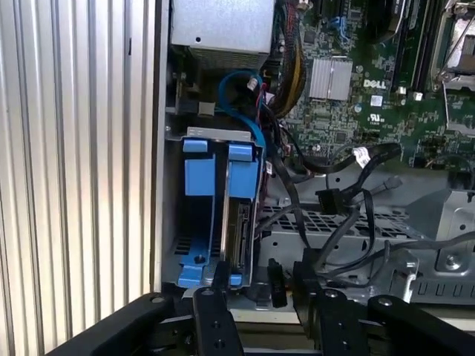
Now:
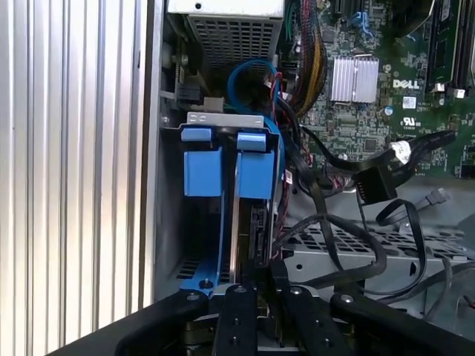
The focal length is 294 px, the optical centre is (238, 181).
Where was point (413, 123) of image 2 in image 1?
[378, 119]
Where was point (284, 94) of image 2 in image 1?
[268, 95]
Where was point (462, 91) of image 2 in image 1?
[420, 94]
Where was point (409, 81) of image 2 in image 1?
[377, 82]
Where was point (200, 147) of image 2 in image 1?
[198, 156]
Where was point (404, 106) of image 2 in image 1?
[372, 104]
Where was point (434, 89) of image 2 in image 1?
[397, 91]
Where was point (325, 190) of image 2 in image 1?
[300, 176]
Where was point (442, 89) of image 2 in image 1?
[404, 92]
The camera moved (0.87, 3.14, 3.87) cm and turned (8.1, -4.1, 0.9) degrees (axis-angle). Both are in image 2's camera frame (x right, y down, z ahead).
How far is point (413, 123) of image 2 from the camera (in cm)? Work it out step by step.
In image 1: (378, 119)
Lens distortion: small
Without the rotation = (378, 119) rotated by (-8.1, 4.1, -0.9) degrees = (401, 158)
Disparity in y = 158 - 123 = 35 px
Pixels from centre = 158 - 181 = -23 px
Depth = (focal length * move down - pixels from centre * move ahead) / disparity = (294 * 3.14 - (-23) * 3.87) / 35 = (923.16 - (-89.01)) / 35 = 1012.17 / 35 = 28.9 cm
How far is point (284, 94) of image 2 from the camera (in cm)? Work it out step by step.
In image 1: (268, 95)
Lens distortion: small
Without the rotation = (268, 95) rotated by (-8.1, 4.1, -0.9) degrees = (287, 137)
Disparity in y = 137 - 94 = 43 px
Pixels from centre = 137 - 181 = -44 px
Depth = (focal length * move down - pixels from centre * move ahead) / disparity = (294 * 3.14 - (-44) * 3.87) / 43 = (923.16 - (-170.28)) / 43 = 1093.44 / 43 = 25.4 cm
